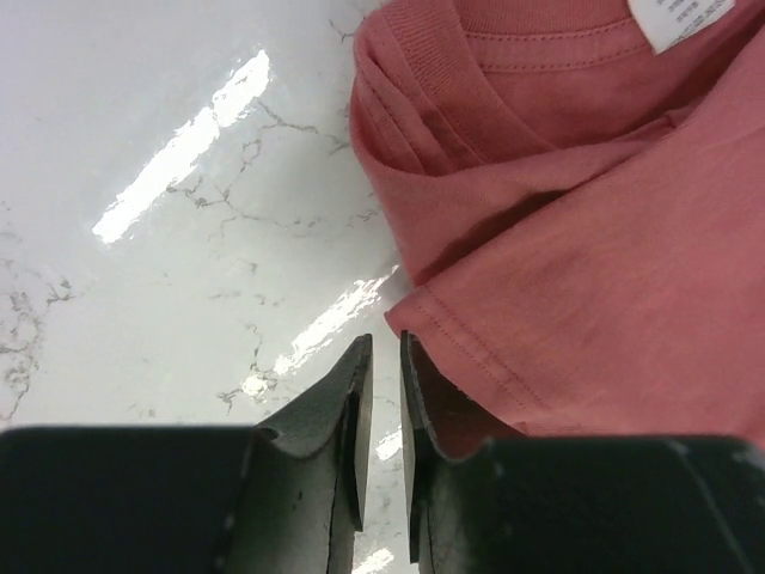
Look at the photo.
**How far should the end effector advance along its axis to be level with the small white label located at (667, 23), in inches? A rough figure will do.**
3 inches.

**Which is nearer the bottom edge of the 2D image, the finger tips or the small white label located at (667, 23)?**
The finger tips.

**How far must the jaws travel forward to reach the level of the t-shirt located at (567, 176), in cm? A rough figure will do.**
4 centimeters.

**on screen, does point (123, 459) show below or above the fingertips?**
Below.

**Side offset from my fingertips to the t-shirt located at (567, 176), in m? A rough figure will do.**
Right by 0.06 meters.

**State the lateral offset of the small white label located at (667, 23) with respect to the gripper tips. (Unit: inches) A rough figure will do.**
Right by 4 inches.

